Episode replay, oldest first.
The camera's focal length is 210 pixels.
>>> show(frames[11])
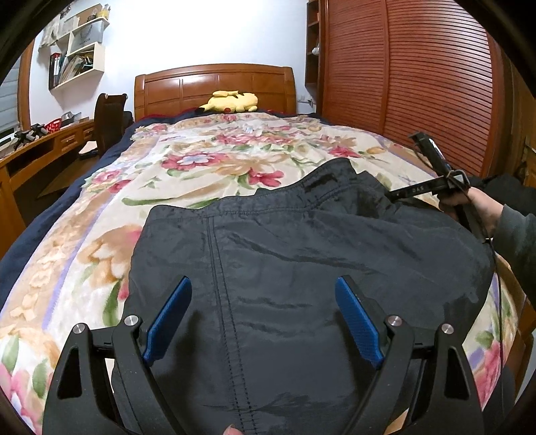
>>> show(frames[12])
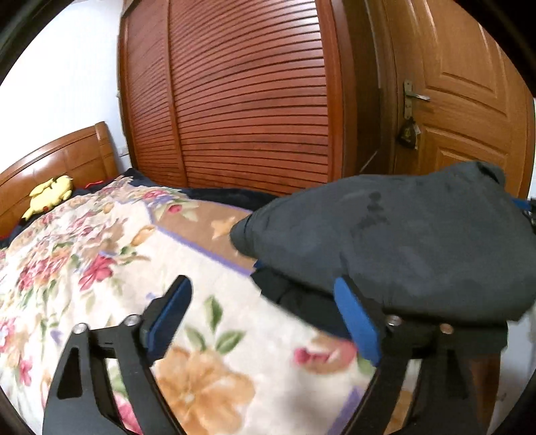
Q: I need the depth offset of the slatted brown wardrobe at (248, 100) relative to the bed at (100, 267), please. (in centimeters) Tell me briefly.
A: Something like 8.4 centimetres.
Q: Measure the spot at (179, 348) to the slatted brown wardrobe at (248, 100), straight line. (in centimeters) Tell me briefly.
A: roughly 59.0 centimetres
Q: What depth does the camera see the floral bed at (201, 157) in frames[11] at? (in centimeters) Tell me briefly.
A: About 59.2 centimetres from the camera.
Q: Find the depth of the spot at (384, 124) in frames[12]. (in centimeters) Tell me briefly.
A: Close to 68.4 centimetres.
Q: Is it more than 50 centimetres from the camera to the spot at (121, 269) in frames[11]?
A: nope
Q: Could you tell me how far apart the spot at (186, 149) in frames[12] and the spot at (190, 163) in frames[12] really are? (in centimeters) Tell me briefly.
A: Approximately 6.0 centimetres.
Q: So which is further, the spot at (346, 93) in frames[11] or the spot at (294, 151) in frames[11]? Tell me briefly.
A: Farther: the spot at (346, 93) in frames[11]
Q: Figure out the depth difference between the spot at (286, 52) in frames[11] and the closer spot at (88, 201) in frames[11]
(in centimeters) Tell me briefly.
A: Looks like 105.9 centimetres.
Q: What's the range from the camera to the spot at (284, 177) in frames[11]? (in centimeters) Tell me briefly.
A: It's roughly 48.8 centimetres from the lens.
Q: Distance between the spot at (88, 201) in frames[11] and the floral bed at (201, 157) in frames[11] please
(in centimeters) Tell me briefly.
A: Close to 35.7 centimetres.
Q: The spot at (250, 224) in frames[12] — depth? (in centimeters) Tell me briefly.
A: About 27.3 centimetres from the camera.
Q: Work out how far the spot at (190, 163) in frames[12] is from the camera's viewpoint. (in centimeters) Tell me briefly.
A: Looks like 79.4 centimetres.
